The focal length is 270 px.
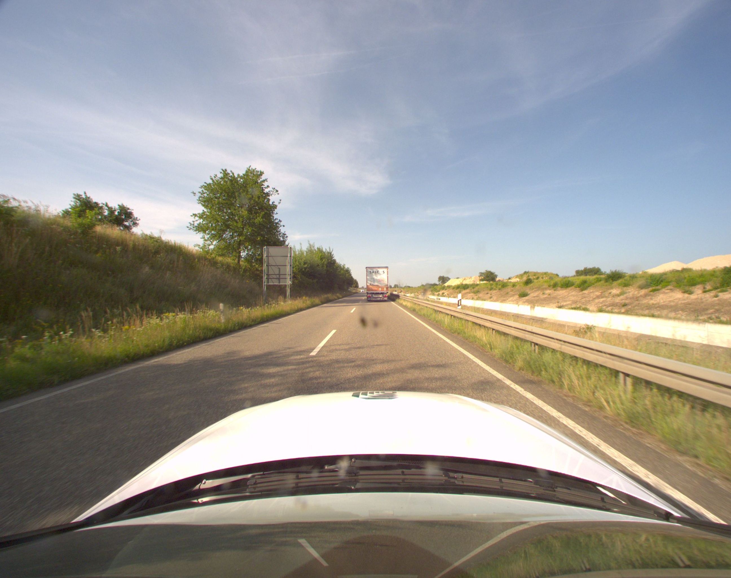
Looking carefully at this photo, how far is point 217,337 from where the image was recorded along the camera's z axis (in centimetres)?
934

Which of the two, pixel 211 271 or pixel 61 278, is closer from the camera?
pixel 61 278

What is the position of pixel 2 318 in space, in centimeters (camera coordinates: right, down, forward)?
(-937, 79, 696)

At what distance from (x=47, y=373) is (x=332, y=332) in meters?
6.64

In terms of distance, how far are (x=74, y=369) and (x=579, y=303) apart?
223ft

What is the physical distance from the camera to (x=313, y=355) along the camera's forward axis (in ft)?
20.7

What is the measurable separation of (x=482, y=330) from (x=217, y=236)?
25637 mm

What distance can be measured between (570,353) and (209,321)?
408 inches

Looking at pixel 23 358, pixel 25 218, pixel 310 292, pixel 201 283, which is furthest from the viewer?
pixel 310 292

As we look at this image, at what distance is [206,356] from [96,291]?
286 inches

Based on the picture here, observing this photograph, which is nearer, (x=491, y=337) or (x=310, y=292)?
(x=491, y=337)

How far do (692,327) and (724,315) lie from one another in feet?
36.5

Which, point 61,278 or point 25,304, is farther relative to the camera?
point 61,278

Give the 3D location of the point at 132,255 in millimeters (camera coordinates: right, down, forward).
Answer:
(-12772, -1664, 14681)

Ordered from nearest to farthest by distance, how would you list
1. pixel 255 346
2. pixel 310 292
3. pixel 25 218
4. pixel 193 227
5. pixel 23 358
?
pixel 23 358, pixel 255 346, pixel 25 218, pixel 193 227, pixel 310 292

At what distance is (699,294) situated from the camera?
3815cm

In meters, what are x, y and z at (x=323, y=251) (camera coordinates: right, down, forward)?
(-10.46, -7.99, 61.05)

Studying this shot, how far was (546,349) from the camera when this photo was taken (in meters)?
5.05

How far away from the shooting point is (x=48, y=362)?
16.3 feet

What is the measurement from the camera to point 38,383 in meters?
4.56

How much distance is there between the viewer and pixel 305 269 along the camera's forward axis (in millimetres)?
48085

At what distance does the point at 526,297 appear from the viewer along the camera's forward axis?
75.1 meters

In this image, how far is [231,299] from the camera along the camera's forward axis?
18.4 meters
